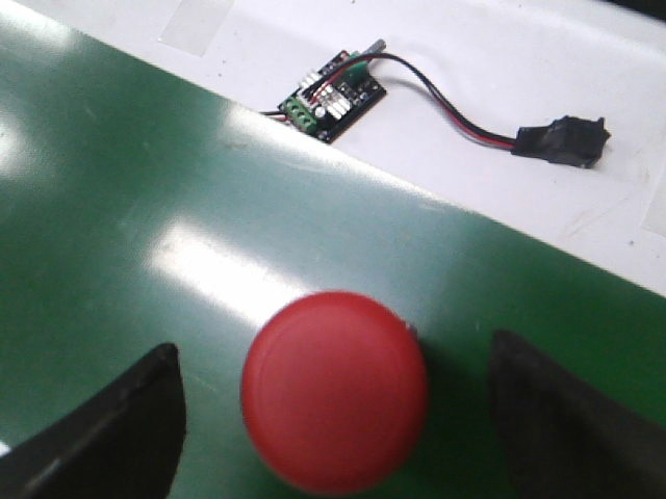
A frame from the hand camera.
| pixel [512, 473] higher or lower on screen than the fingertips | lower |
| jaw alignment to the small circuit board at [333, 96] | 0.002 metres to the left, 0.046 metres up |
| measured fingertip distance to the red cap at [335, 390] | 0.013 metres |
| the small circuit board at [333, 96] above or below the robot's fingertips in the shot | above |
